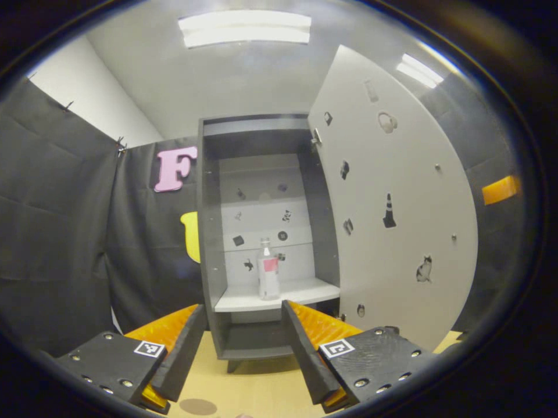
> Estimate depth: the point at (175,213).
0.952 m.
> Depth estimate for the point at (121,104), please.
1.365 m.
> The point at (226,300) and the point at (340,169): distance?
0.550 m.
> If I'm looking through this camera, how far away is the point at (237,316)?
0.649 m.
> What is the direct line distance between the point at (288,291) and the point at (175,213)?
0.789 m.
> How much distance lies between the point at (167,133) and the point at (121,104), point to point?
1.341 m.
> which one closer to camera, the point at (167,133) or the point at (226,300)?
The point at (226,300).
